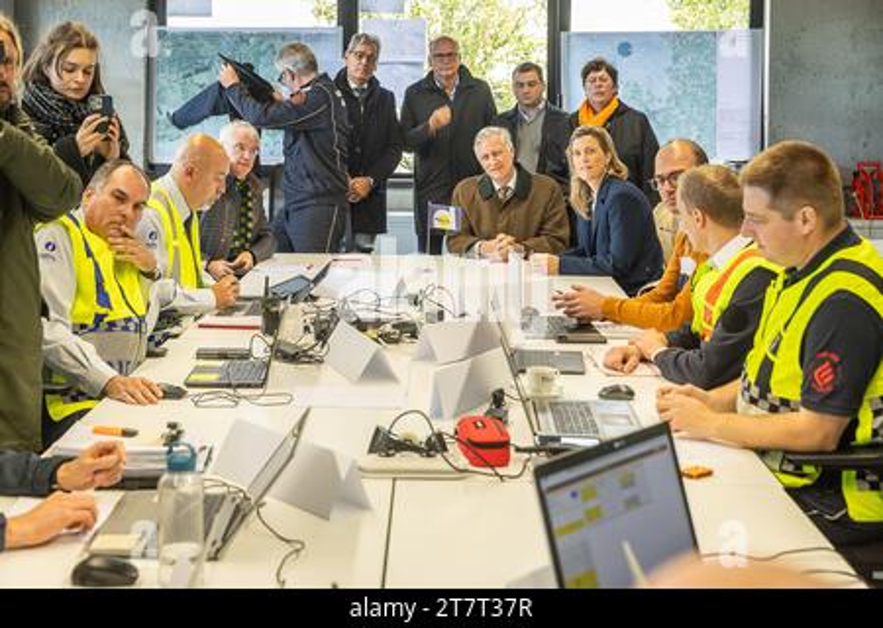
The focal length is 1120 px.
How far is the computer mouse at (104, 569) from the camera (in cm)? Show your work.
Edges: (71, 573), (138, 573)
Actual size parallel to the image plane ≈ 10.2 cm
Size in the image = 138 - 71 = 67 px
Distance from the camera = focal length × actual size / size in the image = 1120 × 10.2 / 67 = 170.5 cm
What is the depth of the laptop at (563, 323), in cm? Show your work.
Edges: (521, 325), (605, 337)
Actual size parallel to the image plane ≈ 29.3 cm
Size in the image = √((605 - 521)² + (337 - 325)²) = 85 px
Distance from the camera = focal length × actual size / size in the image = 1120 × 29.3 / 85 = 386.1 cm
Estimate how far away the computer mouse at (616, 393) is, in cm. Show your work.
Edges: (598, 391), (635, 393)
Actual size parallel to the image plane ≈ 9.4 cm
Size in the image = √((635 - 598)² + (393 - 391)²) = 37 px
Distance from the camera = focal length × actual size / size in the image = 1120 × 9.4 / 37 = 284.5 cm
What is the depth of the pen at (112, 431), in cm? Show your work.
Edges: (92, 429), (138, 433)
Actual size parallel to the image plane ≈ 10.0 cm
Size in the image = √((138 - 92)² + (433 - 429)²) = 46 px
Distance from the camera = focal length × actual size / size in the image = 1120 × 10.0 / 46 = 243.5 cm
